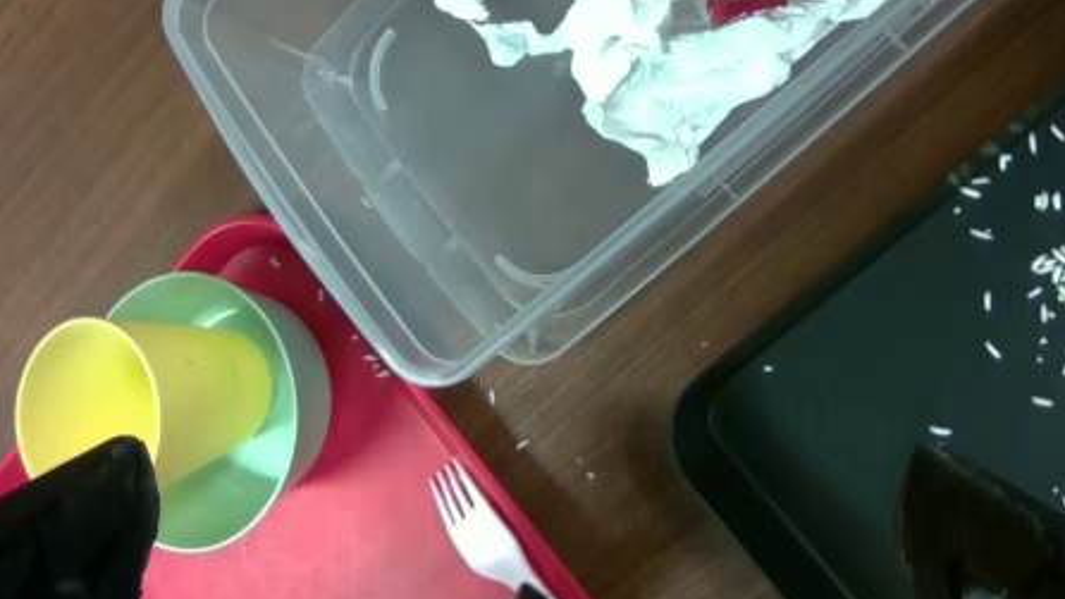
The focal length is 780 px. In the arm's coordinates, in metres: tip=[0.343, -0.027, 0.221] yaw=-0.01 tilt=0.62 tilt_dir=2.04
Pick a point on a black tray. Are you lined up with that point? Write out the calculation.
Black tray: pixel (805, 414)
Going straight down, the gripper lands at: (707, 342)
Gap right in the image: about 0.037 m
Gap up in the image: about -0.027 m
Image right, in the arm's axes = (cos(yaw), sin(yaw)) = (cos(-0.01), sin(-0.01)) = (1.000, -0.010)
Image up, in the arm's axes = (-sin(yaw), cos(yaw)) = (0.010, 1.000)
Move = gap right * image right + gap up * image up = 0.037 * (1.000, -0.010) + (-0.027) * (0.010, 1.000) = (0.037, -0.027) m
Target = tip + move = (0.343, -0.027) + (0.037, -0.027) = (0.380, -0.054) m
Distance to move = sqrt(0.037^2 + (-0.027)^2) = 0.046 m
Lined up (within 0.02 m)? 0.046 >= 0.02, so no
